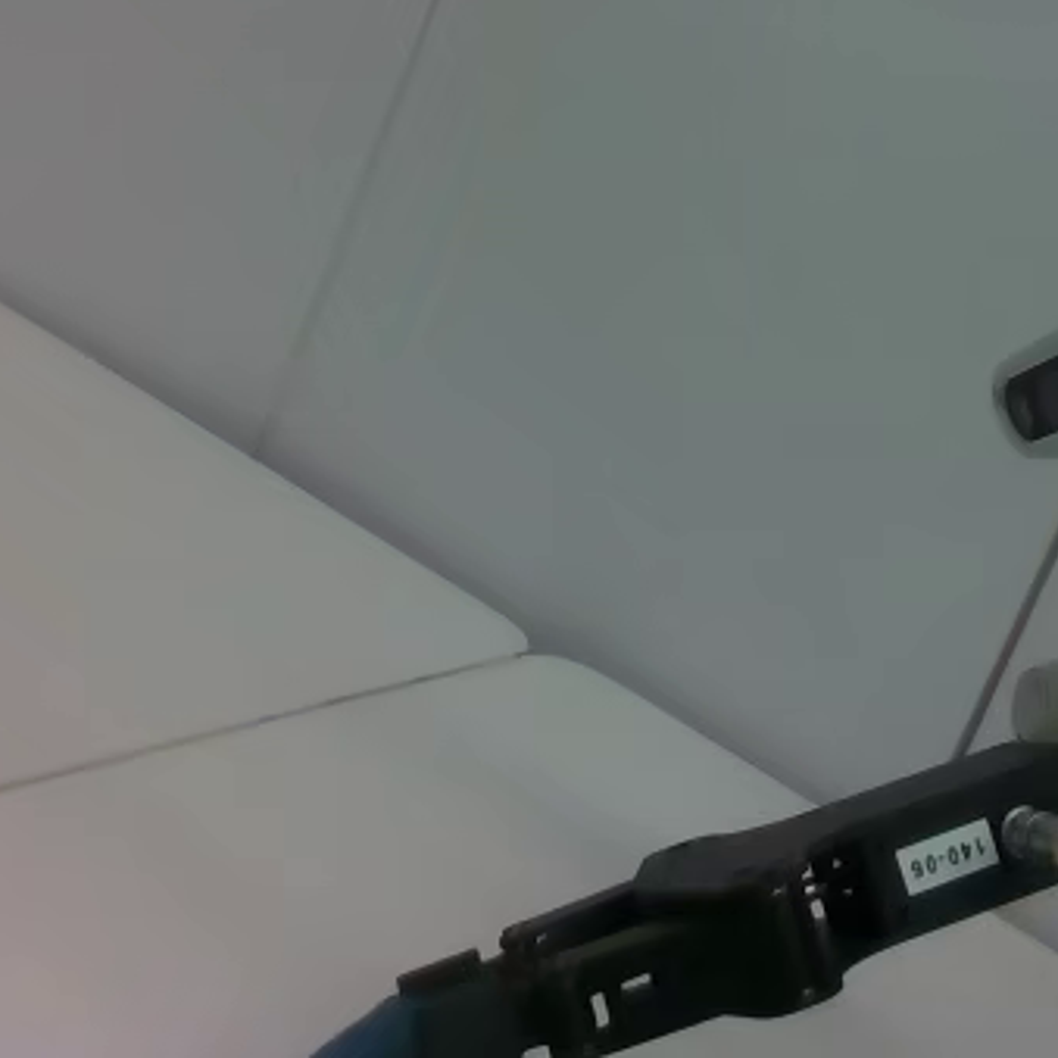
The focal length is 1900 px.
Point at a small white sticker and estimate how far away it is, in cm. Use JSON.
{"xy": [950, 847], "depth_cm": 43.7}
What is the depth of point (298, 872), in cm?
58.4
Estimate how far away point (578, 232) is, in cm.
89.7
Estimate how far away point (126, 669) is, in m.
0.669
